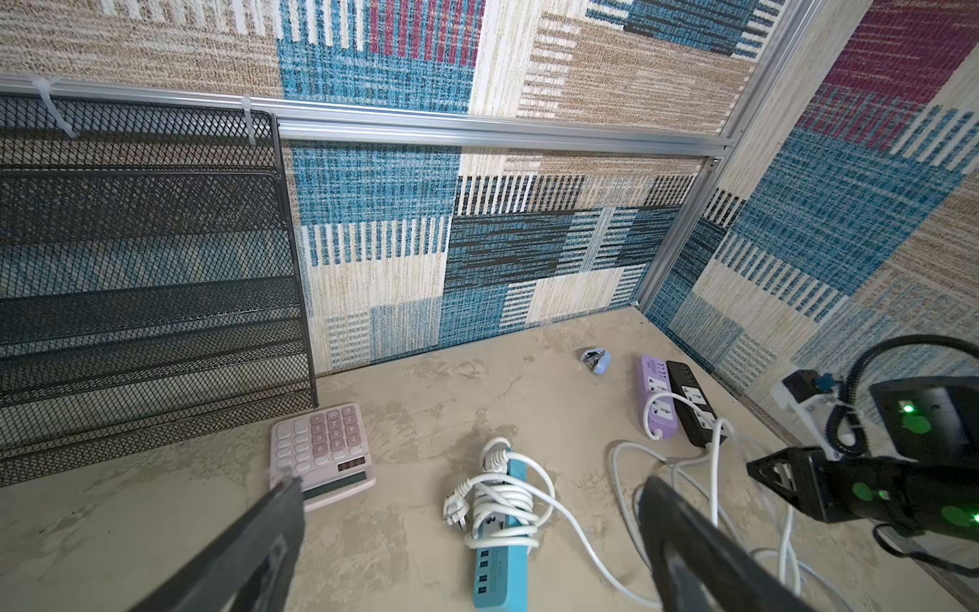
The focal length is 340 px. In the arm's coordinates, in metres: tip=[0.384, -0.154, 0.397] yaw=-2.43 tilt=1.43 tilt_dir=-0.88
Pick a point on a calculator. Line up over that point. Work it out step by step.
Calculator: pixel (323, 450)
Where the gripper would land: below the image
Offset right in the image ≈ -0.150 m
Offset up in the image ≈ 0.215 m
Image right, in the arm's axes = (cos(yaw), sin(yaw)) = (cos(-2.43), sin(-2.43)) = (-0.757, -0.653)
Image up, in the arm's axes = (-sin(yaw), cos(yaw)) = (0.653, -0.757)
Move = offset right × image right + offset up × image up = -0.150 × (-0.757, -0.653) + 0.215 × (0.653, -0.757) = (0.254, -0.065) m
Goal = tip + move = (0.384, -0.154) + (0.254, -0.065) = (0.638, -0.219) m
Distance to move = √(0.254² + (-0.065)²) = 0.262 m
Lined up already (within 0.02 m)? 0.262 ≥ 0.02, so no
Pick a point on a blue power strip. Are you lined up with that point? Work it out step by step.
Blue power strip: pixel (497, 583)
Where the gripper would land: below the image
Offset right in the image ≈ 0.076 m
Offset up in the image ≈ 0.082 m
Image right, in the arm's axes = (cos(yaw), sin(yaw)) = (cos(-2.43), sin(-2.43)) = (-0.757, -0.653)
Image up, in the arm's axes = (-sin(yaw), cos(yaw)) = (0.653, -0.757)
Move = offset right × image right + offset up × image up = 0.076 × (-0.757, -0.653) + 0.082 × (0.653, -0.757) = (-0.004, -0.112) m
Goal = tip + move = (0.384, -0.154) + (-0.004, -0.112) = (0.380, -0.266) m
Distance to move = √((-0.004)² + (-0.112)²) = 0.112 m
Lined up (within 0.02 m)? 0.112 ≥ 0.02, so no
